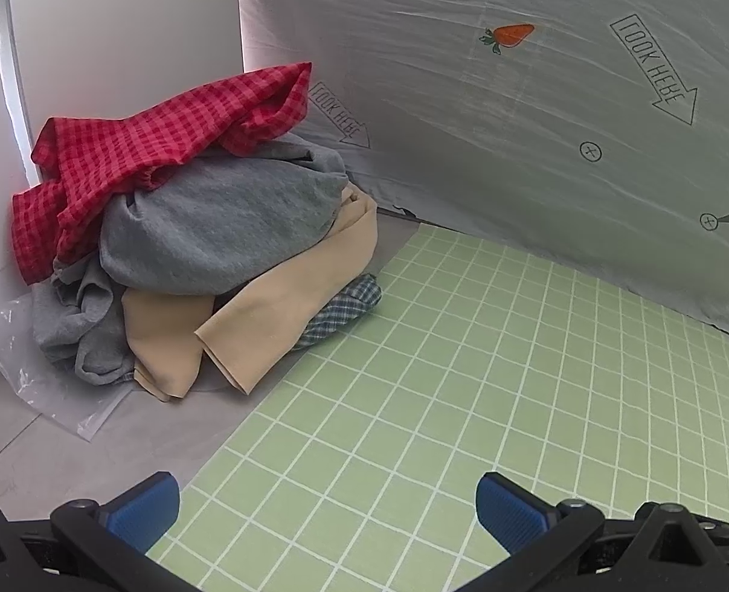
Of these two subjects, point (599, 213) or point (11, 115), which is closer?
point (11, 115)

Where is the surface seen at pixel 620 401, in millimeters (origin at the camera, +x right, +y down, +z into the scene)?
(268, 97, 408)

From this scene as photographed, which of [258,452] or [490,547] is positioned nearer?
[490,547]

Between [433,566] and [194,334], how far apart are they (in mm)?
283

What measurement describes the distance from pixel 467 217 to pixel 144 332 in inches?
19.31

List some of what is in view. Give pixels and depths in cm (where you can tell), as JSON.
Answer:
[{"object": "grey sweatshirt", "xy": [220, 226], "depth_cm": 37.9}, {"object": "red checked shirt", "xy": [147, 142], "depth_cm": 38.2}, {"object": "beige garment", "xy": [280, 299], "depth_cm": 40.5}, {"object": "clear plastic bag", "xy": [20, 365]}]

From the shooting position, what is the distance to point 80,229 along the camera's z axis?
14.09 inches

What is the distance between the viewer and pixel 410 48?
1.779 ft

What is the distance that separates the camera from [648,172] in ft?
1.538

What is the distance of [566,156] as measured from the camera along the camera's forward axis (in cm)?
52.4

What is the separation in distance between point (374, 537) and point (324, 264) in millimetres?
260

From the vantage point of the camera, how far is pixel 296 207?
0.409 metres

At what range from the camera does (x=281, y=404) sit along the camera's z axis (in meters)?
0.387

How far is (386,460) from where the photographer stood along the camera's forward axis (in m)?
0.343

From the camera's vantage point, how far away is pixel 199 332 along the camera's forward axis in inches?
14.46

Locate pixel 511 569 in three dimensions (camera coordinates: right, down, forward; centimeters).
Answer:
(2.7, 4.6, 6.5)

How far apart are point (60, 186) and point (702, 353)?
2.659ft

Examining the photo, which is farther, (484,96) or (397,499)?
(484,96)
